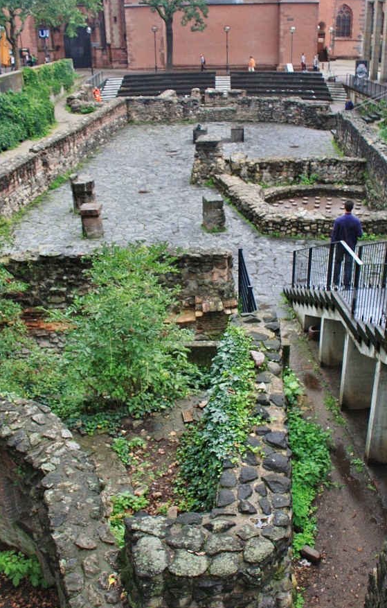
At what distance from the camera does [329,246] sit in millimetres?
10230

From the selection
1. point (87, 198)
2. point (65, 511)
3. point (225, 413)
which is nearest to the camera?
point (65, 511)

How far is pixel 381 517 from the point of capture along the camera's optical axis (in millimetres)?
8083

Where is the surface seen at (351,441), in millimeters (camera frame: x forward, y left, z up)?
(9400, -2393, -2086)

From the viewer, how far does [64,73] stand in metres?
34.8

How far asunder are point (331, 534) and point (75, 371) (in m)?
3.84

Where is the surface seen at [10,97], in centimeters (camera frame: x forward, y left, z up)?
(2417, 721, 811)

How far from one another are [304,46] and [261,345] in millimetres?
37785

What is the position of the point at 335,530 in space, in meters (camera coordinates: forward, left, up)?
(7.70, -1.75, -2.79)

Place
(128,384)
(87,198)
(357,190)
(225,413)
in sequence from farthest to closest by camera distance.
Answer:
(357,190) > (87,198) > (128,384) > (225,413)

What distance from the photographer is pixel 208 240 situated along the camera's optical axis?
1550 centimetres

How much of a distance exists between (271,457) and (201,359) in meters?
4.23

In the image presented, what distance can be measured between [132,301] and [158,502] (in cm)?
250

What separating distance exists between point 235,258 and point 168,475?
7893mm

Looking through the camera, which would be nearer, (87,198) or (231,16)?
(87,198)

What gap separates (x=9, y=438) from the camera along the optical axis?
6.59 metres

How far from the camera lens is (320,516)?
7.89 metres

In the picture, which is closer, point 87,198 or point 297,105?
point 87,198

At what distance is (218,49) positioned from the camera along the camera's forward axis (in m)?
42.2

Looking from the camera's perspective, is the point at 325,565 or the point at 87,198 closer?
the point at 325,565

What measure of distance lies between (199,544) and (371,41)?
42528mm

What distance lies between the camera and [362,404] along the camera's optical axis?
398 inches

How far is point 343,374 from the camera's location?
9.90m
